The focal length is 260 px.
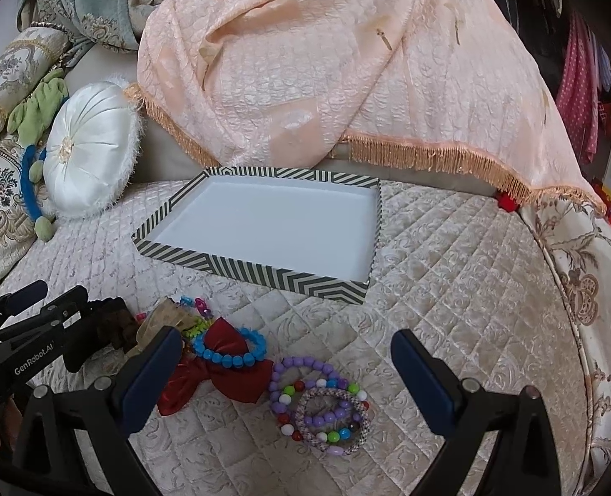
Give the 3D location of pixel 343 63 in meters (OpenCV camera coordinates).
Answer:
(0.075, -0.326, 0.362)

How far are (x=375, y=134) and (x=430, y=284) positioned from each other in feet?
0.90

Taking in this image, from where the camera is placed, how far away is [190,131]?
48.6 cm

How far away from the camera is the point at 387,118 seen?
38.4cm

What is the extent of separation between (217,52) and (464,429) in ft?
2.02

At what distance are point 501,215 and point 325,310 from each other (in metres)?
0.42

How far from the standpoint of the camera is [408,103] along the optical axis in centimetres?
36.4

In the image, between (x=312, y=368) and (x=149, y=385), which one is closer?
(x=149, y=385)

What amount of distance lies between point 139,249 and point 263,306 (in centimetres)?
21.7

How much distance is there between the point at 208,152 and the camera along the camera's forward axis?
0.50m

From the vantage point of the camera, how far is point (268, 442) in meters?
0.15

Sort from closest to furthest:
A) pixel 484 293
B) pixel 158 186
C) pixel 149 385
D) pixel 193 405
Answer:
pixel 149 385 < pixel 193 405 < pixel 484 293 < pixel 158 186

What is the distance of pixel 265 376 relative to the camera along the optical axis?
189mm

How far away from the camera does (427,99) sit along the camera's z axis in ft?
1.16

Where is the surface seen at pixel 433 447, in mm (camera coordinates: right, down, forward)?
(109, 160, 140)

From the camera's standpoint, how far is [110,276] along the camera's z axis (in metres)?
0.30

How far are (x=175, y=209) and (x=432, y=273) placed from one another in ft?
1.34

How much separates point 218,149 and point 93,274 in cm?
33.3

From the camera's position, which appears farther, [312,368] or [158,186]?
[158,186]

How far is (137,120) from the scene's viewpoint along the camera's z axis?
435 mm

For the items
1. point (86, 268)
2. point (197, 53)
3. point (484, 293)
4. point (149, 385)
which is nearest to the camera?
point (149, 385)

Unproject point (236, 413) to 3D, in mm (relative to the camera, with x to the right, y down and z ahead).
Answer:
(-55, 138, 173)

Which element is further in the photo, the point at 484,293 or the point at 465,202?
the point at 465,202
